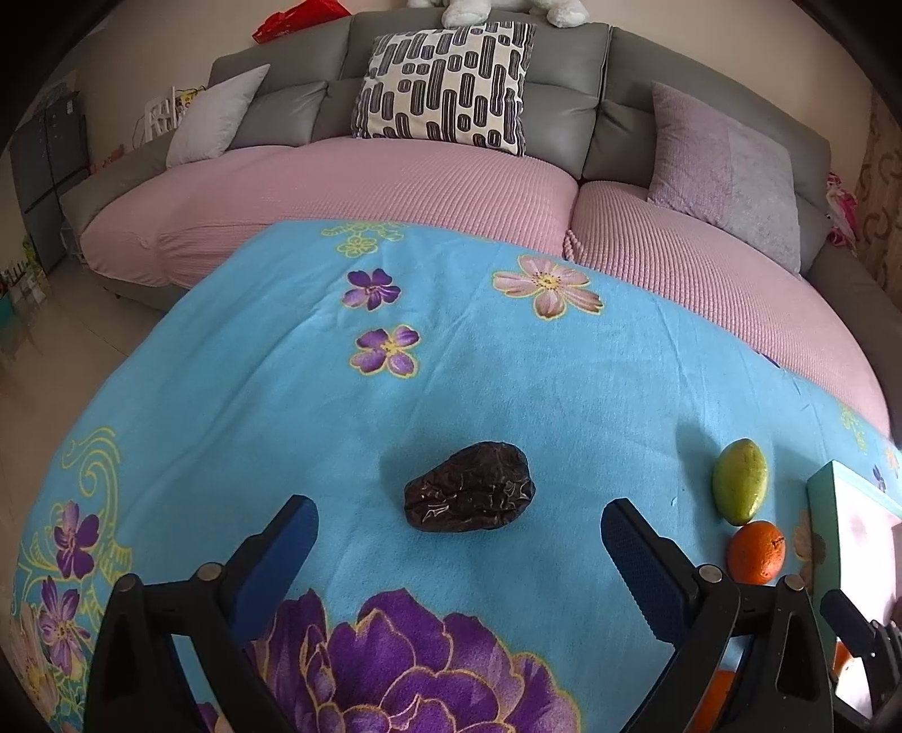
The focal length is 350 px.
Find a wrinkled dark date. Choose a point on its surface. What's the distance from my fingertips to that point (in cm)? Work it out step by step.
Where the fingertips would meet: pixel (456, 487), depth ≈ 13.1 cm
Wrinkled dark date: pixel (483, 487), depth ≈ 13.3 cm
Forward = object depth - fingertip depth = 13.3 - 13.1 = 0.2 cm
Right of the fingertips ≈ 1.1 cm
Down from the fingertips ≈ 0.0 cm
Distance = √(forward² + right² + down²) = √(0.2² + 1.1² + 0.0²) = 1.1 cm
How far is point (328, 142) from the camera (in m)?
0.571
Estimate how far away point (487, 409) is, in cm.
18.0
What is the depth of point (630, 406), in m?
0.190
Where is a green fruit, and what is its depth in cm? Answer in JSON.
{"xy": [740, 469], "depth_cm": 14.2}
